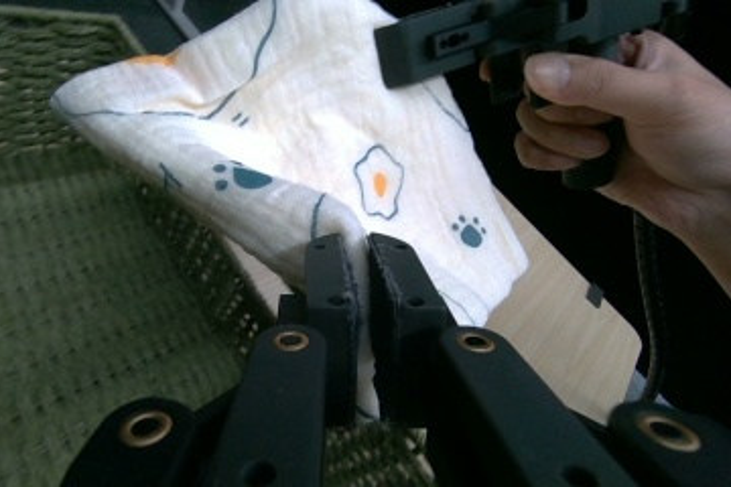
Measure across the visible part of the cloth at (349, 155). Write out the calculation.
Actual span ~ 16.5 cm
Opposite edges: (189, 41), (518, 275)
Apparent span = sqrt((518 - 189)**2 + (275 - 41)**2) = 404 px
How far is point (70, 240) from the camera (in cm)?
30.8
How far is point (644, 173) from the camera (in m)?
0.220
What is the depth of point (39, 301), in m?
0.275
